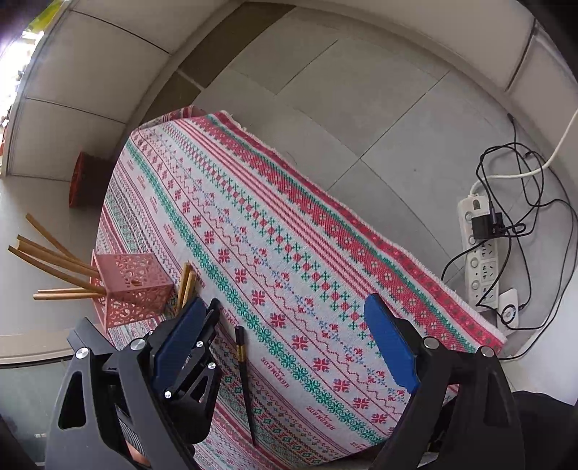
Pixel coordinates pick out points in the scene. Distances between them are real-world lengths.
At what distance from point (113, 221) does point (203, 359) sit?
367 mm

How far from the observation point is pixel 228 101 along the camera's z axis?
1.888ft

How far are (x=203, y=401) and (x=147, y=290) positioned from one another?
151 millimetres

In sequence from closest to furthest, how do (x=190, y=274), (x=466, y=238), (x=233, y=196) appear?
(x=233, y=196)
(x=190, y=274)
(x=466, y=238)

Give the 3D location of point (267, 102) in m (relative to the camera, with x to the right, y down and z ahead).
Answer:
(-0.047, -0.365, 0.512)

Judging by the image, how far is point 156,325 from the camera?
0.29 meters

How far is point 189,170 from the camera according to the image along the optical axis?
0.831 feet

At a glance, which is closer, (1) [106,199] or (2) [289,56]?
(1) [106,199]

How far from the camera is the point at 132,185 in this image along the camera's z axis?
332 mm

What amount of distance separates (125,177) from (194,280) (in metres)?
0.29

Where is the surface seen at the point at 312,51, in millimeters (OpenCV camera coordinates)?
(76, -522, 452)

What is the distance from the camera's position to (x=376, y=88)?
385 mm

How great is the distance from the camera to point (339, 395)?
16.4cm

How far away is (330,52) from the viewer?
429 mm

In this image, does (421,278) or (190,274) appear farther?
(190,274)

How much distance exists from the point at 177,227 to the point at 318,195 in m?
0.18

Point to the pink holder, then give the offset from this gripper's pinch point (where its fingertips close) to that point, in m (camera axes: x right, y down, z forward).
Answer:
[132, 291], offset (-0.178, 0.024, 0.079)

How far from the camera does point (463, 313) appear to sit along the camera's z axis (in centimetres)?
13.8
